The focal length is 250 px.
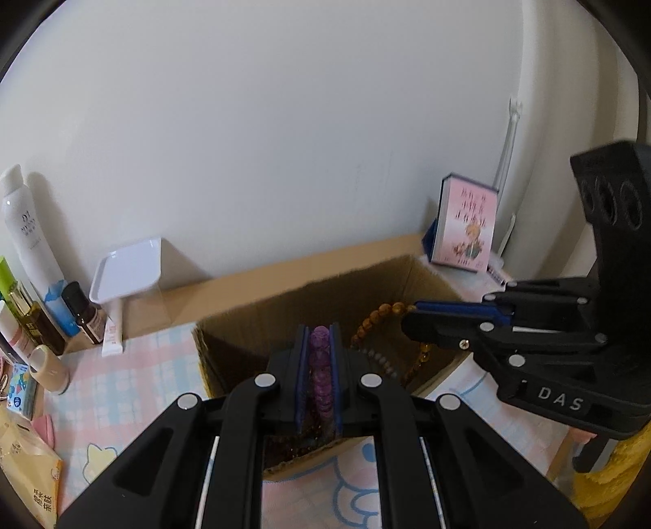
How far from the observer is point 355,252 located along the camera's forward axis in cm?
42.1

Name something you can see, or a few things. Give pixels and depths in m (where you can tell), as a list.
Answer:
- open cardboard box [252,325]: 0.157 m
- yellow sleeve [610,480]
- purple bead bracelet [319,366]

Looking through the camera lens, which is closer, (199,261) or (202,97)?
(202,97)

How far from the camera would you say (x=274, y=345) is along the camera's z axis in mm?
181

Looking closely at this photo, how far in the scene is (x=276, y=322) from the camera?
166 mm

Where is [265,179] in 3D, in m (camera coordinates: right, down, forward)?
(-0.072, -0.120, 0.302)

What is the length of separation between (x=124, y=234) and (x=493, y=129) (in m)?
0.78

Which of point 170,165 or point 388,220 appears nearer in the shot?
point 170,165

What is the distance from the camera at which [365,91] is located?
0.919 ft

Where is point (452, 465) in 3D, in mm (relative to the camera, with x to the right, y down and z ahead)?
(34, 49, 43)

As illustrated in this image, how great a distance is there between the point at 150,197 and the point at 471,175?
0.65 meters

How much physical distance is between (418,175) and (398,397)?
44.8 centimetres

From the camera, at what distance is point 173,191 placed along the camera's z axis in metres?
0.25

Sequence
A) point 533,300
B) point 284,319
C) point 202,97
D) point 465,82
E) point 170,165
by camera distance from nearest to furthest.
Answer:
point 533,300, point 284,319, point 202,97, point 170,165, point 465,82

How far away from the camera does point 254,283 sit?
34.0 centimetres

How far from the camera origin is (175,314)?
27.5cm

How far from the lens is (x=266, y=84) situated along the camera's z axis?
22.6cm

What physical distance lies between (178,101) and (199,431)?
29.4 centimetres
